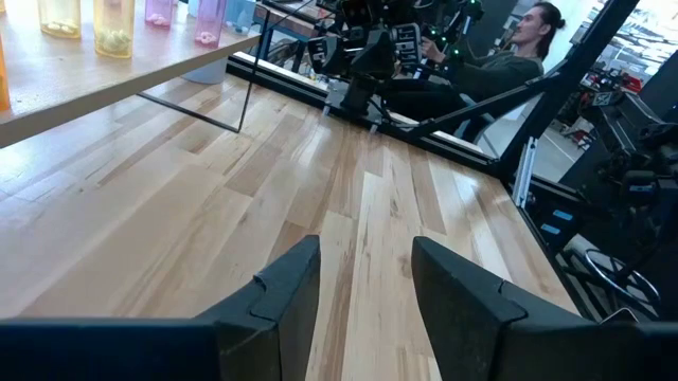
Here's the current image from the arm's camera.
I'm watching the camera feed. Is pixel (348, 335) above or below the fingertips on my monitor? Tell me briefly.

Pixel (348, 335) appears below the fingertips in the camera image.

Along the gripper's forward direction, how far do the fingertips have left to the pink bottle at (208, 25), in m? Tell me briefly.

Around 0.257 m forward.

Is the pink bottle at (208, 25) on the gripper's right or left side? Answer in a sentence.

I'm going with left.

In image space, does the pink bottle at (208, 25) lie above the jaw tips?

Yes.

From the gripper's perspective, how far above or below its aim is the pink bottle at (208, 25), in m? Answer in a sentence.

Moving 0.094 m up aligns it.

